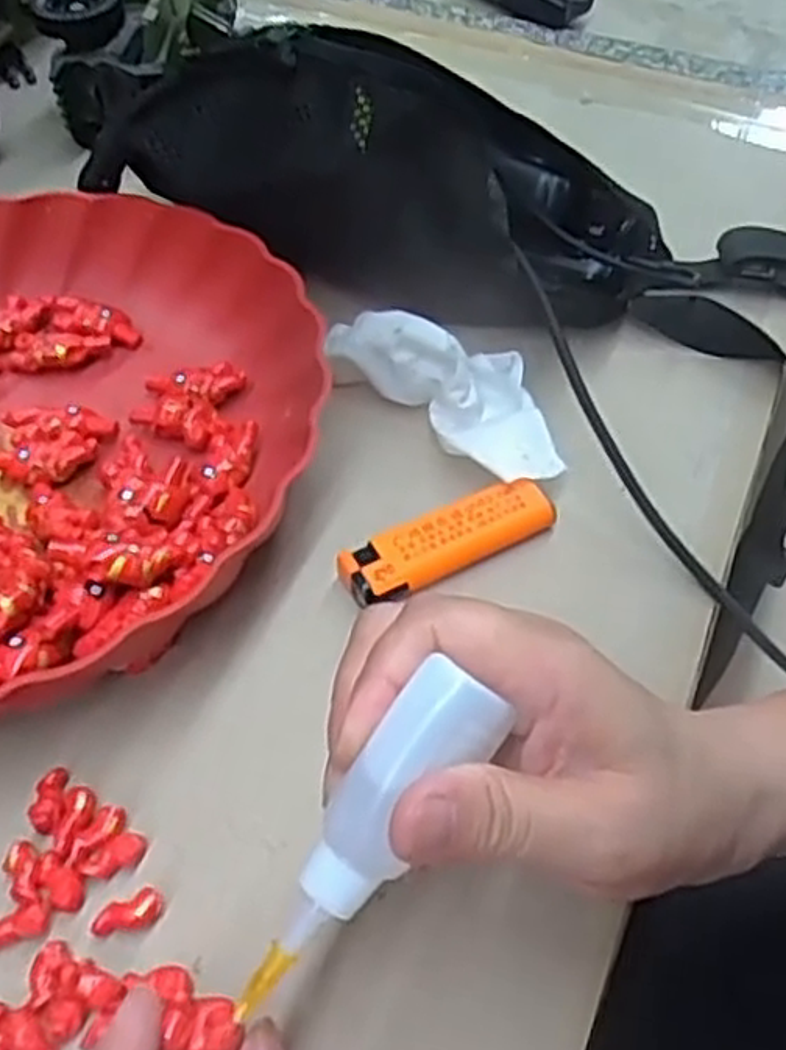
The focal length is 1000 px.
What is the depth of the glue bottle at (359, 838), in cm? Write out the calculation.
Edge pixels: (484, 686), (236, 1017)
Actual size ≈ 9.7 cm
Size in pixels = √((484 - 236)² + (1017 - 686)²) = 414 px
Depth = focal length · actual size / size in pixels = 1000 · 9.7 / 414 = 23.4 cm
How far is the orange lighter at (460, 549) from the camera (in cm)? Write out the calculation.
Edge pixels: (342, 585), (548, 496)
Actual size ≈ 8.2 cm
Size in pixels = √((548 - 342)² + (585 - 496)²) = 224 px
Depth = focal length · actual size / size in pixels = 1000 · 8.2 / 224 = 36.6 cm
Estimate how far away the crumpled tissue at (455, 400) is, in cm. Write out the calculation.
Edge pixels: (366, 311), (562, 473)
Actual size ≈ 10.5 cm
Size in pixels = √((562 - 366)² + (473 - 311)²) = 254 px
Depth = focal length · actual size / size in pixels = 1000 · 10.5 / 254 = 41.3 cm
